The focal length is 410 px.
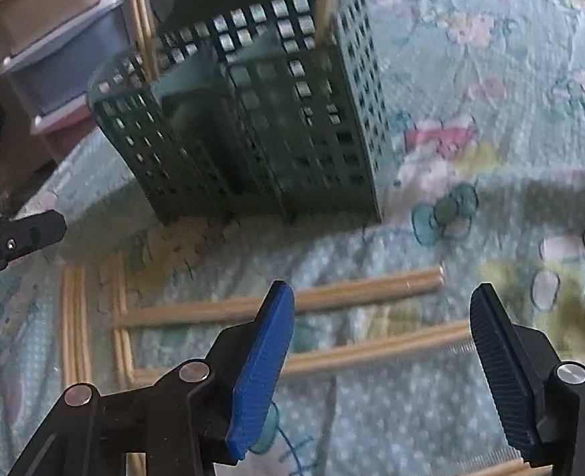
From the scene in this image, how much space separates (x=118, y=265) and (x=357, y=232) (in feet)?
0.58

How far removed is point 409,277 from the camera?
197 mm

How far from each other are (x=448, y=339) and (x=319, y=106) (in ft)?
0.40

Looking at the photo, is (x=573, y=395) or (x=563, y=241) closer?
(x=573, y=395)

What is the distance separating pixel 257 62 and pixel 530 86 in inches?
8.73

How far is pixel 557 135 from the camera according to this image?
0.730 feet

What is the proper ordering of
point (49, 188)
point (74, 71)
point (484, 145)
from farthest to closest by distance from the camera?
point (74, 71) → point (49, 188) → point (484, 145)

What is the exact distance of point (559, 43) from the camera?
0.29 metres

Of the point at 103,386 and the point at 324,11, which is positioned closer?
the point at 324,11

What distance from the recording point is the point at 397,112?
0.29 meters

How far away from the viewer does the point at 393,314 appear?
0.19m

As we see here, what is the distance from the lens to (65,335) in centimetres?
25.2

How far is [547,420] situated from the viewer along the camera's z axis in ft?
0.20

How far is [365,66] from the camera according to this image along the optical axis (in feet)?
0.66

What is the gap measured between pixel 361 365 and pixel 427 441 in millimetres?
46

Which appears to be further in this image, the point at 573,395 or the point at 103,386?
the point at 103,386

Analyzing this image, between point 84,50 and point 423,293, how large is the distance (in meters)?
0.84

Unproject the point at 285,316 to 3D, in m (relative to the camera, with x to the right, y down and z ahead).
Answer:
(-0.002, 0.021, 0.112)

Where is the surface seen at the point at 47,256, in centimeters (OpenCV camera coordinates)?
(-22.3, 2.2, 32.4)

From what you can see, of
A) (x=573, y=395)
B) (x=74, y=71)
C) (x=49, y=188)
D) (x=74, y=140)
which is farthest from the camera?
(x=74, y=140)

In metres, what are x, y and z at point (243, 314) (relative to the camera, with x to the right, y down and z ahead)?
(-0.027, 0.041, 0.218)

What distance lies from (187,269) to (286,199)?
0.255ft

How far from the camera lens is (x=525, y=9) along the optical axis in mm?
361
